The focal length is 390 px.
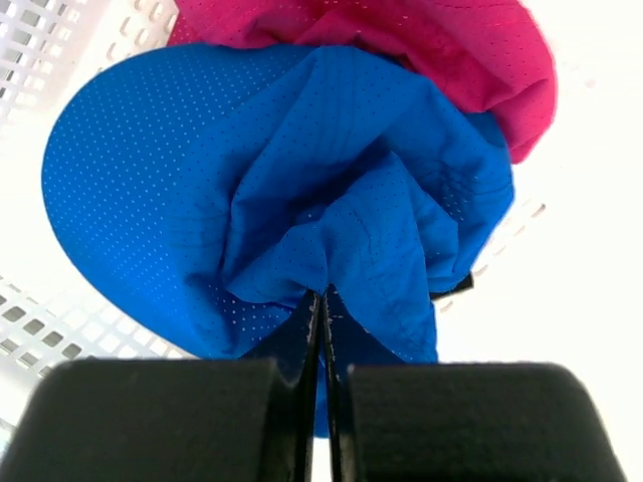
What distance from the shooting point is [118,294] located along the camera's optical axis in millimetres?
180

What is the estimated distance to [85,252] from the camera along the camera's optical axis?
17.3 cm

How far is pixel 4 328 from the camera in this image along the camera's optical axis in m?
0.18

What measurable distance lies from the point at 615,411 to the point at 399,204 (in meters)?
0.26

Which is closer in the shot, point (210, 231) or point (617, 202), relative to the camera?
point (210, 231)

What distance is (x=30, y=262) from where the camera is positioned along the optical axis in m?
0.21

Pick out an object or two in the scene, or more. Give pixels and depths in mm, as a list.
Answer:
- blue hat (251, 191): 138 mm
- pink hat (443, 50): 147 mm

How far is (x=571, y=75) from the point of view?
0.706ft

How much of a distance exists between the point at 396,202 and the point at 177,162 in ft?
0.27

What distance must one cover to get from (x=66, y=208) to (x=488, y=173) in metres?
0.18

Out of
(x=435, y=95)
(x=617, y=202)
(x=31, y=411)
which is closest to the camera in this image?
(x=31, y=411)

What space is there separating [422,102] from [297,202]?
0.190ft

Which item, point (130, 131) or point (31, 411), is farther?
point (130, 131)

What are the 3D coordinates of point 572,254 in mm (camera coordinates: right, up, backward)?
(154, -6, -243)

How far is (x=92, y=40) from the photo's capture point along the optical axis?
211 mm

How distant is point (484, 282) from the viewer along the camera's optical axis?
24.8 cm

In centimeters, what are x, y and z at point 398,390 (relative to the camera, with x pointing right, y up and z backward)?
(0.6, -1.2, -3.3)

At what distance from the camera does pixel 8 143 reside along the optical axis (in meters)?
0.22
